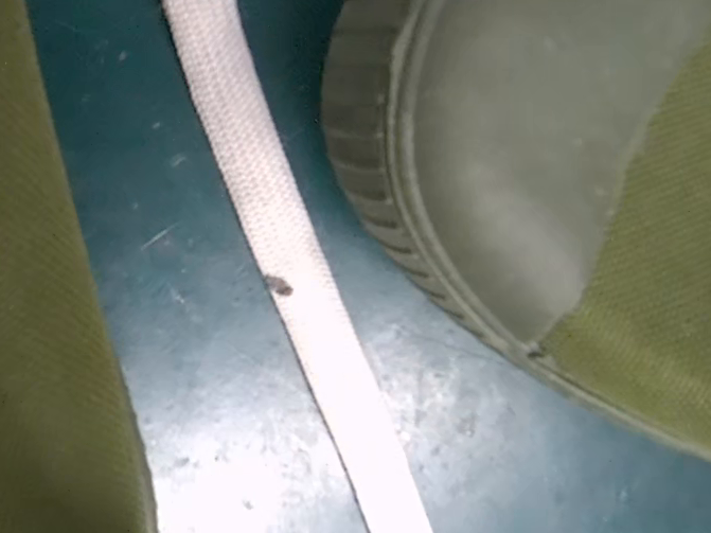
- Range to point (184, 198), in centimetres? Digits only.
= 13.1
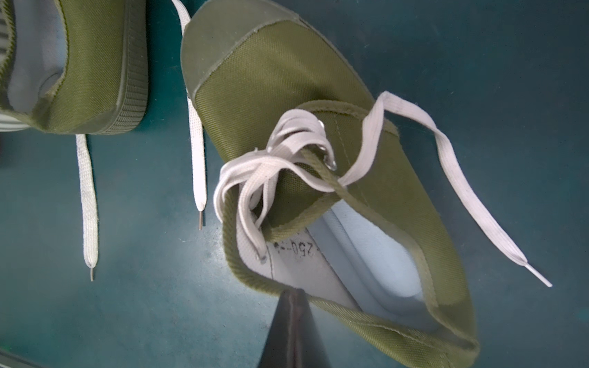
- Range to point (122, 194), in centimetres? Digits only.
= 23.5
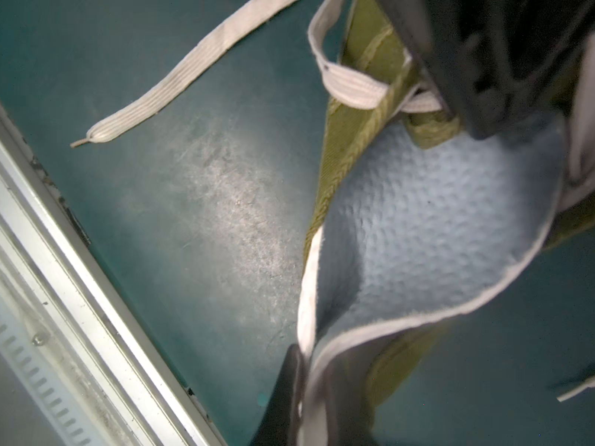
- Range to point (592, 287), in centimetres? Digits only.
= 15.9
